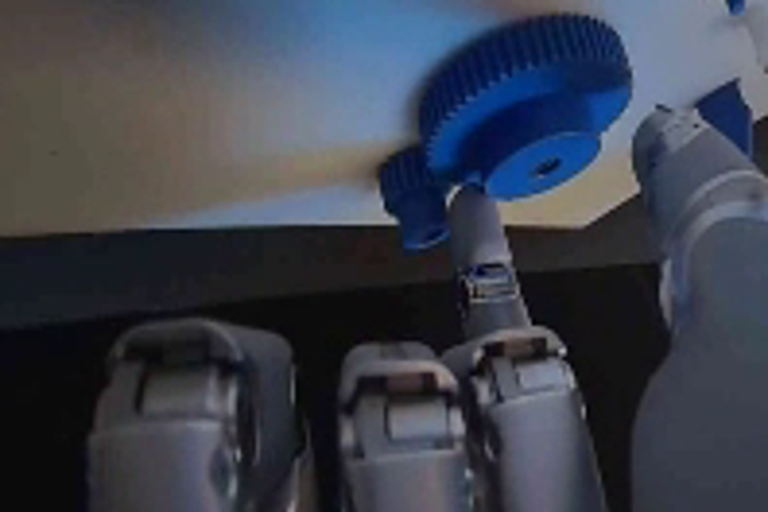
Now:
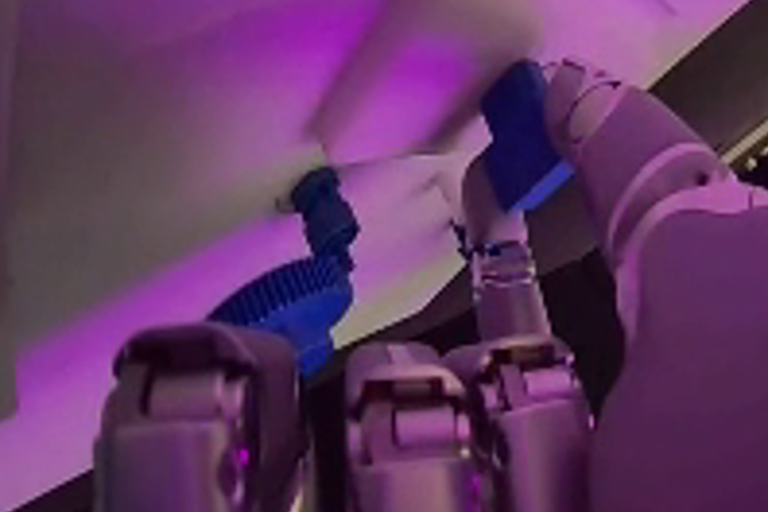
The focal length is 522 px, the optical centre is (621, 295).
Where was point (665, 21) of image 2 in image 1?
out of view
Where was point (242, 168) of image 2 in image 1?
out of view
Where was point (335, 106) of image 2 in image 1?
out of view
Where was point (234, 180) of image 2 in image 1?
out of view
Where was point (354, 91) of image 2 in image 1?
out of view
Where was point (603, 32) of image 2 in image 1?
out of view
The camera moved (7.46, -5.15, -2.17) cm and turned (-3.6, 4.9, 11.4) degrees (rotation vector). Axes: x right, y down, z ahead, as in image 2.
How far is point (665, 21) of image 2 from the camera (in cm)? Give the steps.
In image 1: out of view, so can't triangulate
Estimated depth: about 17.5 cm
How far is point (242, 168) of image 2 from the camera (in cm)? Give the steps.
In image 1: out of view, so can't triangulate
Estimated depth: about 9.5 cm
